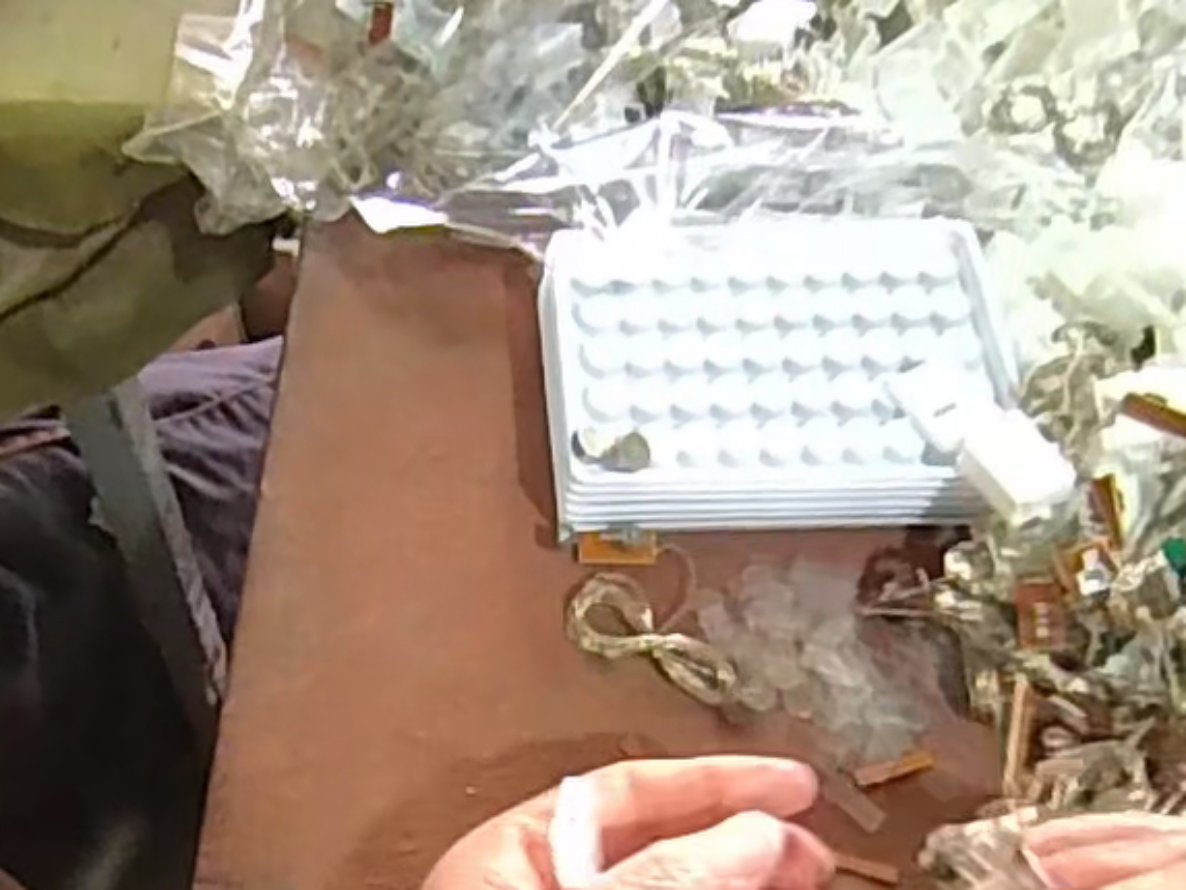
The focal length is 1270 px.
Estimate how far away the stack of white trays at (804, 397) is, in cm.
38.3
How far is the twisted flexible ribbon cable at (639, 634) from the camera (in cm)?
35.2
